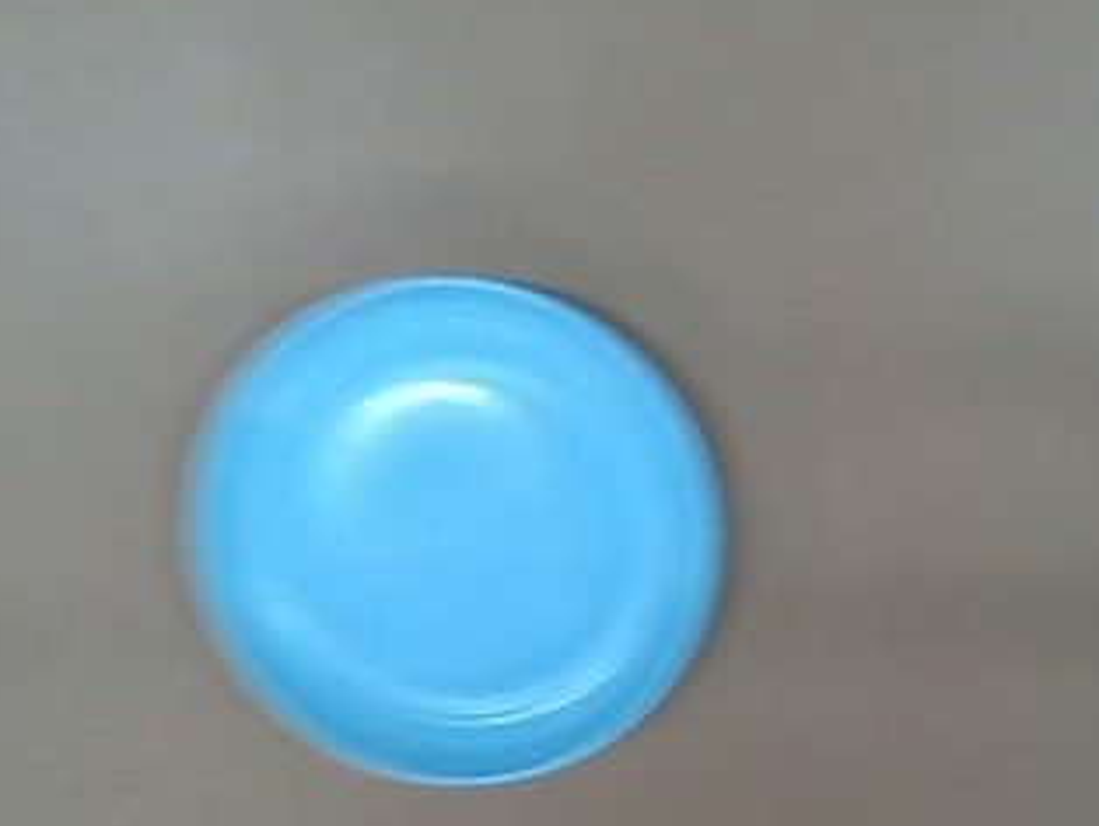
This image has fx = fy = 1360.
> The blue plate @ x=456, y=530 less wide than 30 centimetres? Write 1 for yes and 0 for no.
1
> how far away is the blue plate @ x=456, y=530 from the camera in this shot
Estimated at 54.2 centimetres.
